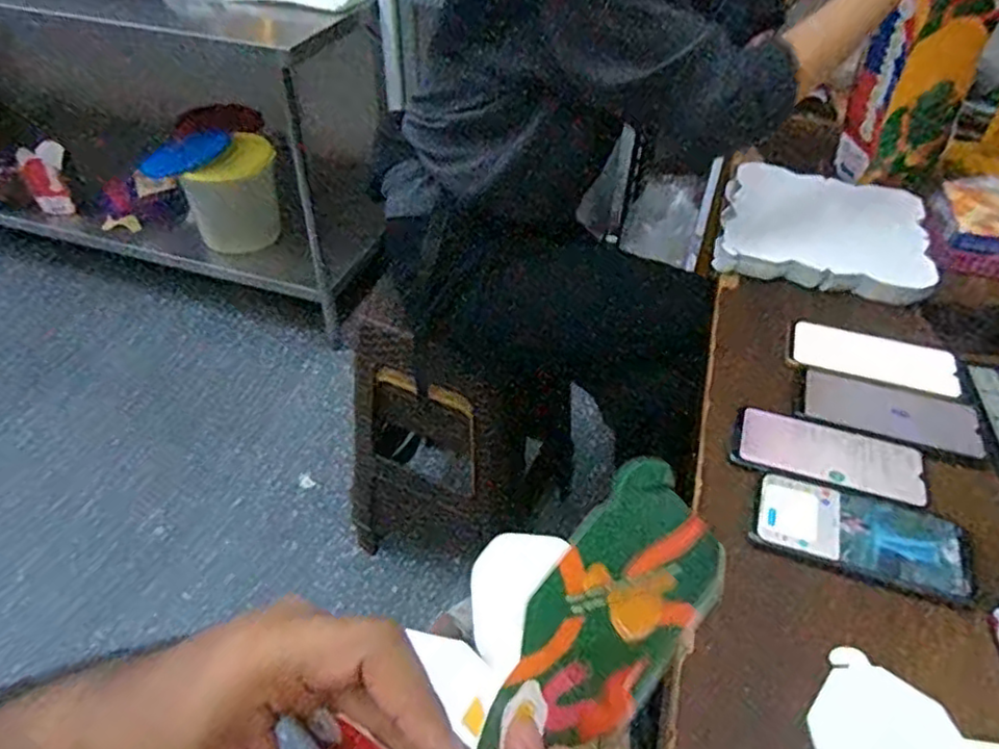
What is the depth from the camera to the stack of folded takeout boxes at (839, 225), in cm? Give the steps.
Edges: (715, 240), (939, 281)
Real size parallel to the image plane: about 30.3 cm
Apparent size = sqrt((939 - 715)^2 + (281 - 240)^2) = 228 px
Focal length: about 680 px
Depth = focal length * real size / apparent size = 680 * 30.3 / 228 = 90.4 cm
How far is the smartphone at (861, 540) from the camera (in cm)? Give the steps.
Edges: (755, 508), (970, 567)
Real size parallel to the image plane: about 18.7 cm
Apparent size = sqrt((970 - 755)^2 + (567 - 508)^2) = 223 px
Depth = focal length * real size / apparent size = 680 * 18.7 / 223 = 57.0 cm
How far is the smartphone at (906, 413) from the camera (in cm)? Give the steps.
Edges: (803, 395), (981, 434)
Real size parallel to the image plane: about 18.1 cm
Apparent size = sqrt((981 - 803)^2 + (434 - 395)^2) = 182 px
Depth = focal length * real size / apparent size = 680 * 18.1 / 182 = 67.6 cm
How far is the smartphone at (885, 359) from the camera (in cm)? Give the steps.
Edges: (791, 339), (958, 377)
Real size parallel to the image plane: about 18.5 cm
Apparent size = sqrt((958 - 791)^2 + (377 - 339)^2) = 171 px
Depth = focal length * real size / apparent size = 680 * 18.5 / 171 = 73.6 cm
